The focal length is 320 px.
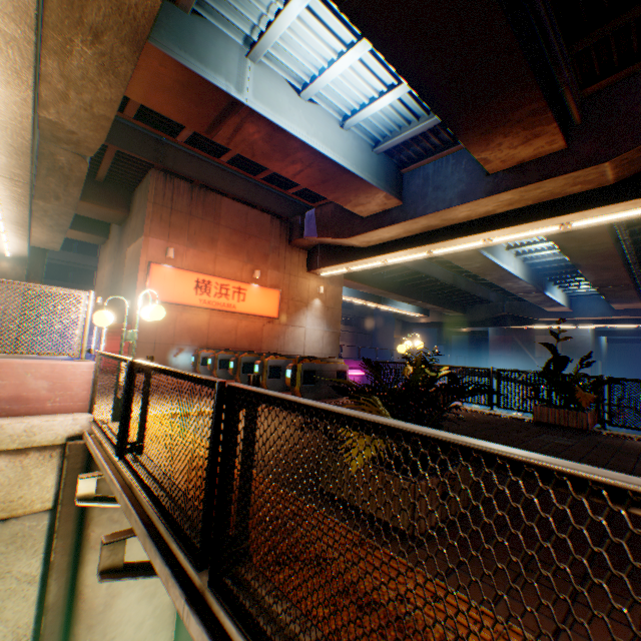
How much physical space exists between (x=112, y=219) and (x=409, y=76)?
53.6ft

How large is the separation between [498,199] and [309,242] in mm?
10416

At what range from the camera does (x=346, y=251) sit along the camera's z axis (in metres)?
17.2

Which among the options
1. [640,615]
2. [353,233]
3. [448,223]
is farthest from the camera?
[353,233]

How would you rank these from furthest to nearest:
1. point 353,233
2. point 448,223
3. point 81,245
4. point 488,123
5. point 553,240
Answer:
point 81,245
point 553,240
point 353,233
point 448,223
point 488,123

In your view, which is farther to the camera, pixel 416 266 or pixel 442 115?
pixel 416 266

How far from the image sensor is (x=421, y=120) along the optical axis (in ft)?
34.5

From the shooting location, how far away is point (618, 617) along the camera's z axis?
5.94 feet

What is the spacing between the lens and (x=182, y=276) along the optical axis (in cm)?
1442

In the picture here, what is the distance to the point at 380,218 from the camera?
545 inches

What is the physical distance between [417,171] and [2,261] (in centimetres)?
2510

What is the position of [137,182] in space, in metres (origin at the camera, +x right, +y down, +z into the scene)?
(-9.13, -6.88, 16.02)

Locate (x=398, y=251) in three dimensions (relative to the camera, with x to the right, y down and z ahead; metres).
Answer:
(3.56, -3.15, 14.70)

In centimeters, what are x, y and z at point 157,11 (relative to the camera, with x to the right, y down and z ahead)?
(-270, -513, 532)

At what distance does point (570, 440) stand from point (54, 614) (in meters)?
9.30

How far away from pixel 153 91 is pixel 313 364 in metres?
8.24

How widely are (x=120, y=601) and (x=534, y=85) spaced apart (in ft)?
41.8

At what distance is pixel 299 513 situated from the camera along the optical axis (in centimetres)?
271

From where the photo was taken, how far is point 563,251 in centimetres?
1736

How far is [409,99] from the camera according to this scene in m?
9.84

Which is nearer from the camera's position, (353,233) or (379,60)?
(379,60)

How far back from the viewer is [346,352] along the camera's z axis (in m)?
58.0

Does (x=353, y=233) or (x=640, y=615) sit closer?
(x=640, y=615)
